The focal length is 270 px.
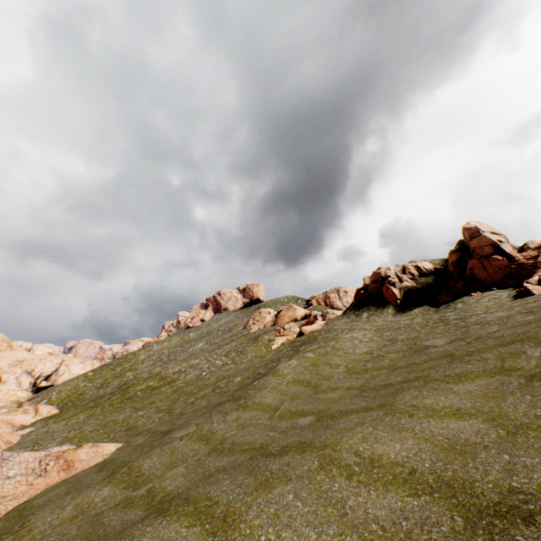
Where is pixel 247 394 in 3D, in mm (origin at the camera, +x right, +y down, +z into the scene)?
(-1422, 7575, 16547)

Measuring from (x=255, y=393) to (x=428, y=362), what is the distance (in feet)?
31.8

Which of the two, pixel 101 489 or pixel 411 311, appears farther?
pixel 411 311

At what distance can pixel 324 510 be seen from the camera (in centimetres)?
502

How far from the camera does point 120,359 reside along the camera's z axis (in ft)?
251

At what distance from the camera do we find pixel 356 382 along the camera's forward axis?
1444 centimetres

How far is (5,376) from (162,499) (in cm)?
8448

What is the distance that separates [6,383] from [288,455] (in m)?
86.6

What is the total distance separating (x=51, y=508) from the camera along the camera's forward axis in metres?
9.37

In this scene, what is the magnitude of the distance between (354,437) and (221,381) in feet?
84.8

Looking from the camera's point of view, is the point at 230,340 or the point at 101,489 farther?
the point at 230,340

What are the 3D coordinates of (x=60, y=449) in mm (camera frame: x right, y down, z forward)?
(-13080, 11133, 16844)

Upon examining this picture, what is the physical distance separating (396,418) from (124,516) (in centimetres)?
797

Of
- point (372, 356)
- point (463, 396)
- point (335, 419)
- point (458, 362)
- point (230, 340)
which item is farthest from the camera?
point (230, 340)

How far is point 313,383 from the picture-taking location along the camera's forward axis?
1599 centimetres

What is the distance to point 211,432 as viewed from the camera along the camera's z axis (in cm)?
1245

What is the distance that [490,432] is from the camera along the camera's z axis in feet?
20.5

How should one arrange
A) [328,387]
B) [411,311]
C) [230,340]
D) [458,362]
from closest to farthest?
[458,362], [328,387], [411,311], [230,340]

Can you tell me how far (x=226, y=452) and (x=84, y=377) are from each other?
76.4 meters

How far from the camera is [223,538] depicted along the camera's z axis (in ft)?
15.8

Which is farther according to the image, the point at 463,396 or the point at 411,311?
the point at 411,311

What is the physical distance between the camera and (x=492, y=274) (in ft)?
86.8

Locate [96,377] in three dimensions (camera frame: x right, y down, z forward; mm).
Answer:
(-43588, 26832, 67875)
